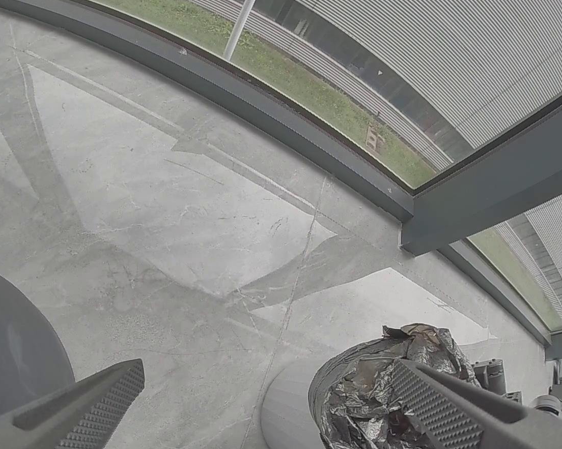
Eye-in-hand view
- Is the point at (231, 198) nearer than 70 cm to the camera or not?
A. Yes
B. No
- A. Yes
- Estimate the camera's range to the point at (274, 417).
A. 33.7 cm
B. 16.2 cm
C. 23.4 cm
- A. 33.7 cm
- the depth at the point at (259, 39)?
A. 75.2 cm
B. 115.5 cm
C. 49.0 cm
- C. 49.0 cm
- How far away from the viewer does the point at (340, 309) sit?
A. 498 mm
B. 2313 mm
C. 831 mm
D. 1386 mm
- A. 498 mm
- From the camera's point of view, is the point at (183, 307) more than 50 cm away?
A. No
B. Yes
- A. No
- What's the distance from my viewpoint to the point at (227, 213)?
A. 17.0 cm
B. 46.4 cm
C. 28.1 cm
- B. 46.4 cm
